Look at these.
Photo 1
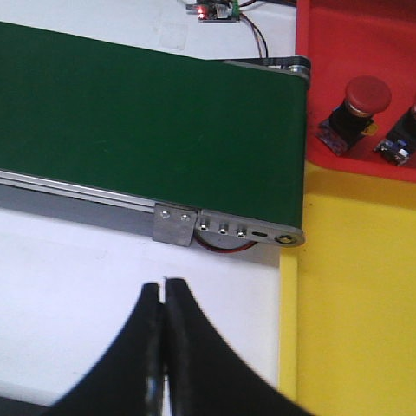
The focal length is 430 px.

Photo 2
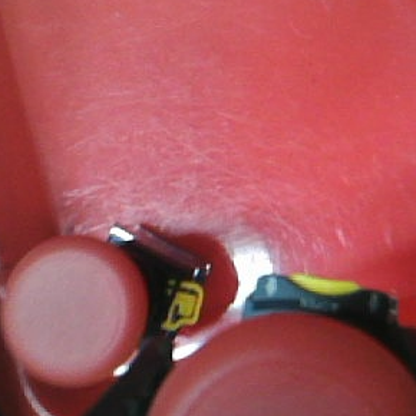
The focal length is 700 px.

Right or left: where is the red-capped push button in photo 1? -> right
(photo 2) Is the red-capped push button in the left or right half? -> left
